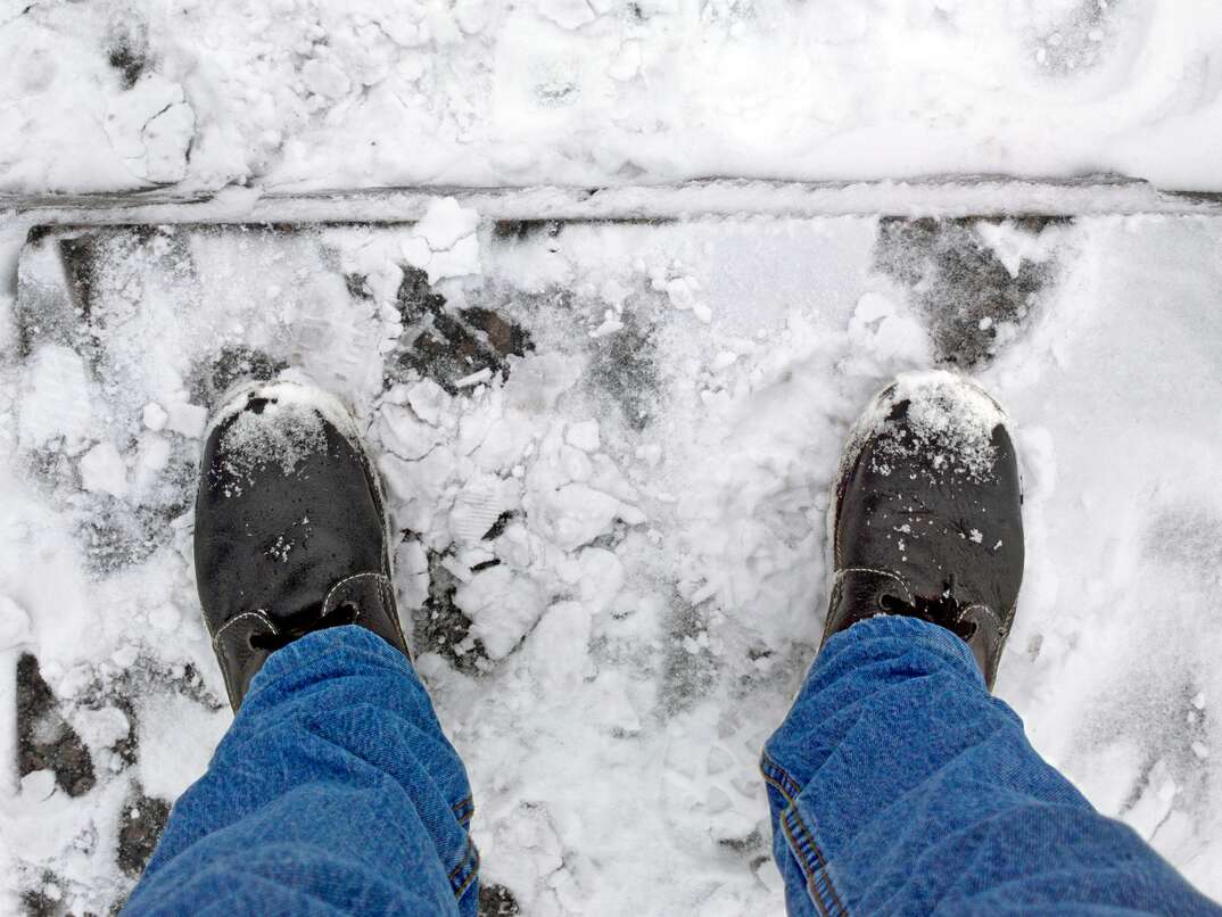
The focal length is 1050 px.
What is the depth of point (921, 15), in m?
0.606
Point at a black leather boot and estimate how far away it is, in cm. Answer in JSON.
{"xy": [289, 528], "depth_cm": 59.8}
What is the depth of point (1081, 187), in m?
0.622
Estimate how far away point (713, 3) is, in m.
0.606
